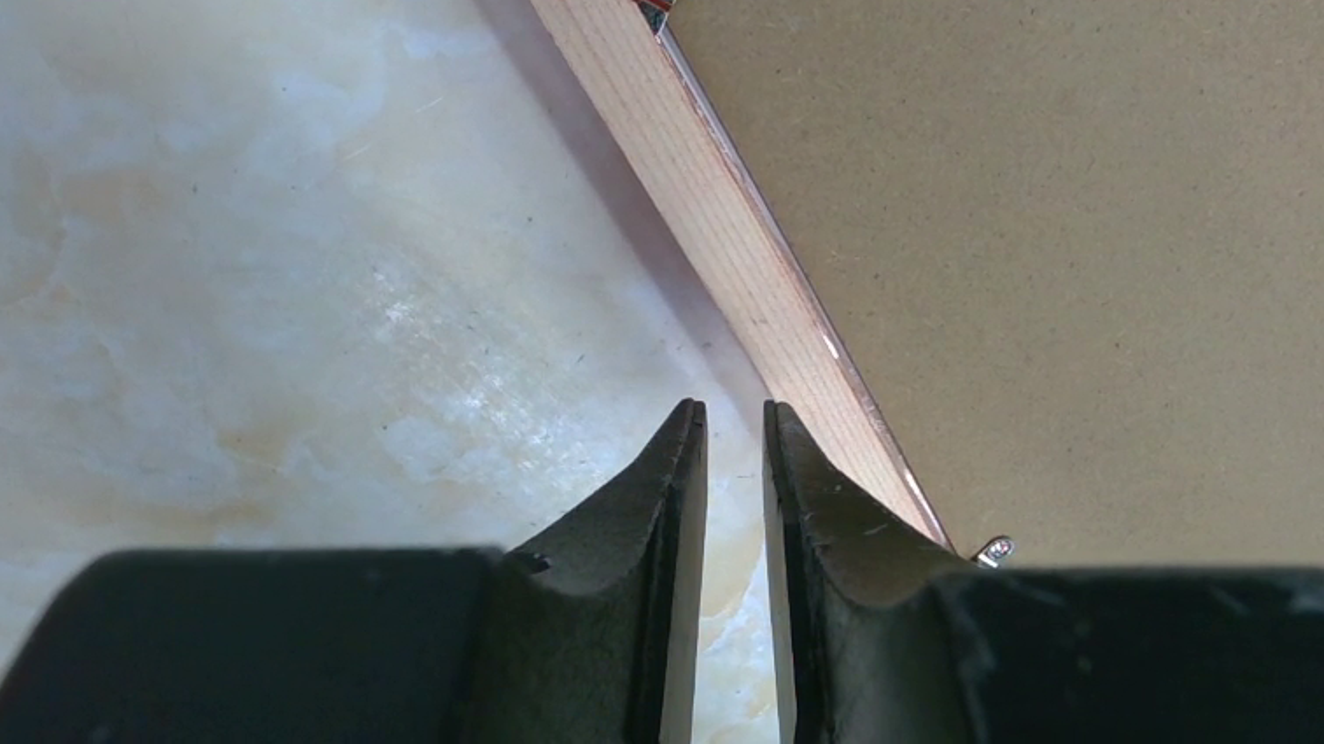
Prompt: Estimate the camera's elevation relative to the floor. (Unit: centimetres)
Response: 15.5 cm

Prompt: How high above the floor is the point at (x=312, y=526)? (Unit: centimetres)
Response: 0.0 cm

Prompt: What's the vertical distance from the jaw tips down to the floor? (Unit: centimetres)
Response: 2.5 cm

